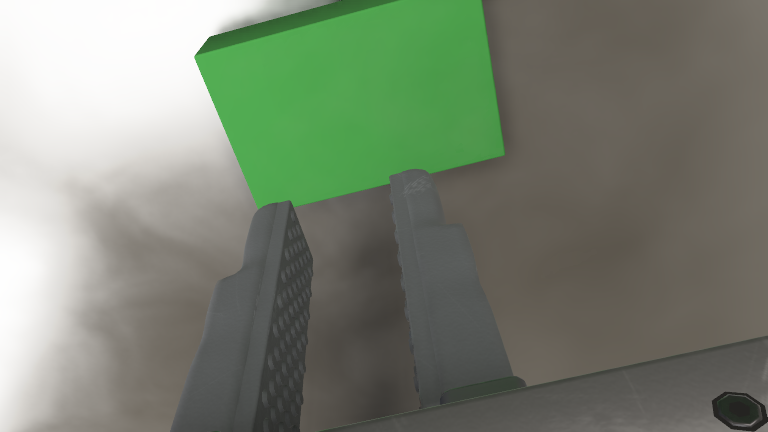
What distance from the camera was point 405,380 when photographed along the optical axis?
0.293m

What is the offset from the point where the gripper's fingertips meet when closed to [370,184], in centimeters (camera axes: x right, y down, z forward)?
(0.4, -1.2, 5.3)

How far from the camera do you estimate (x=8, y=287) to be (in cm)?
25.0

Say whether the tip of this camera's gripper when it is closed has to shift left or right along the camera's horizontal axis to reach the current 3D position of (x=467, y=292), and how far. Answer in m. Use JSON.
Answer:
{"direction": "right", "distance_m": 0.024}

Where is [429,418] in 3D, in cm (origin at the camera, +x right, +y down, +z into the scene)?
(0.5, 2.3, 6.6)

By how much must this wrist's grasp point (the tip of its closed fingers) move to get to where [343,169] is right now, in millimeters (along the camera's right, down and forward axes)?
(-5, -17, 49)

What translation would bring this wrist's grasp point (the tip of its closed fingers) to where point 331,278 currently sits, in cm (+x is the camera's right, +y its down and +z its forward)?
(-1.4, 2.7, 10.3)

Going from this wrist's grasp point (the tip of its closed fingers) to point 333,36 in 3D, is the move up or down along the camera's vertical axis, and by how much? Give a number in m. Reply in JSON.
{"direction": "up", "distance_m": 0.056}

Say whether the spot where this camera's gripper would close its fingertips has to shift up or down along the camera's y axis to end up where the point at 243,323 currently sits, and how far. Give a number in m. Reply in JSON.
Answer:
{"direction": "down", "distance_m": 0.020}

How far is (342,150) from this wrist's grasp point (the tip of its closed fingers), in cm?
5.1

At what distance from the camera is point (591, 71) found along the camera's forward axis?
0.706 feet

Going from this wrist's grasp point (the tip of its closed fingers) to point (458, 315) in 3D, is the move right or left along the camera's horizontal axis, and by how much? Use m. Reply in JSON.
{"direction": "right", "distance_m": 0.021}

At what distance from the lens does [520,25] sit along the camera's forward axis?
0.673ft

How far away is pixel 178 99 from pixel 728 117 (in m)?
0.209

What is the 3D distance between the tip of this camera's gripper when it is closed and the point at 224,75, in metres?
0.068

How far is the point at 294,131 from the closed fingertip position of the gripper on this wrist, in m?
0.054

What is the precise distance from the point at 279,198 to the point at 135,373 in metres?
0.136

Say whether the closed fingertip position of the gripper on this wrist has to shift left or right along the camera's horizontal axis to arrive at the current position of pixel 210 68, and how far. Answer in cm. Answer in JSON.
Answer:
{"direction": "left", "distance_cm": 4.5}

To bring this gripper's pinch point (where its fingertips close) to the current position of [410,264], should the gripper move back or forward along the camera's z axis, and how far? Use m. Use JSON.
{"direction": "back", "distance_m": 0.040}

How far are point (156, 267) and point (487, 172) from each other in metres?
0.145
